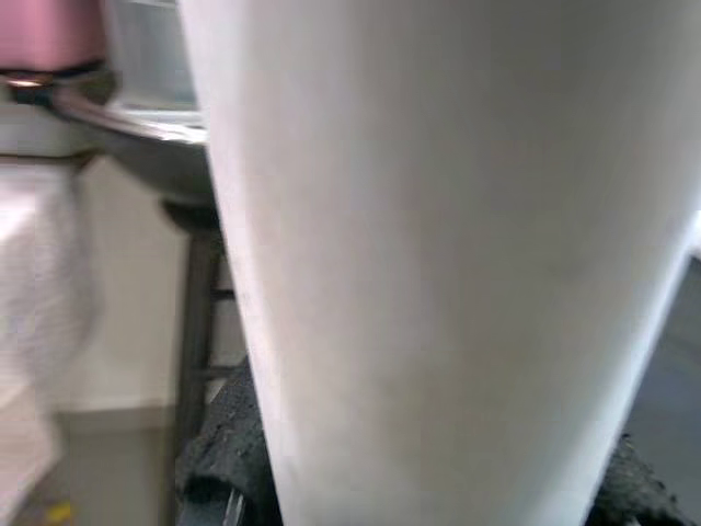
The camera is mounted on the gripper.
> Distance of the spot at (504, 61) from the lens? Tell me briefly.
Looking through the camera, the spot at (504, 61) is about 3.9 cm away.
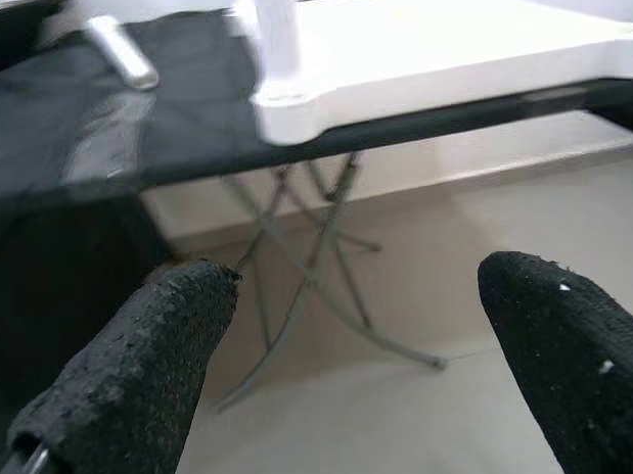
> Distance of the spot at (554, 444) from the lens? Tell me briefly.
Looking through the camera, the spot at (554, 444) is about 7.2 cm away.
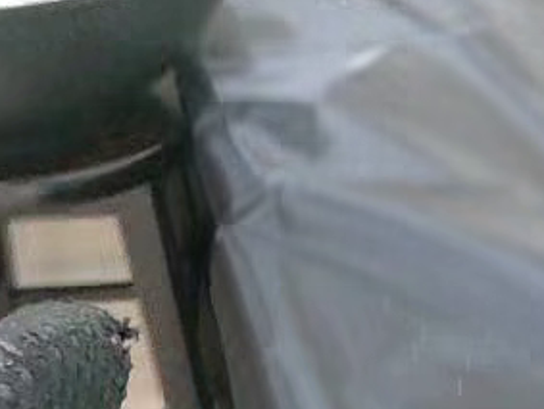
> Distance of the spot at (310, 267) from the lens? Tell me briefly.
Looking through the camera, the spot at (310, 267) is about 30.4 cm away.
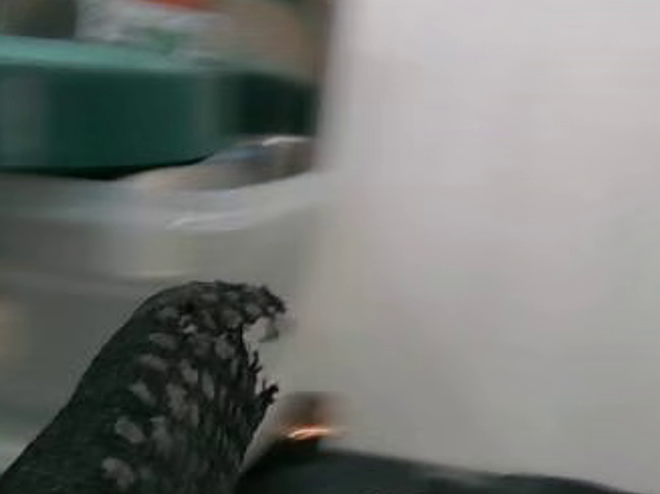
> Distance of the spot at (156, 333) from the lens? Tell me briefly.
Looking through the camera, the spot at (156, 333) is about 8.2 cm away.
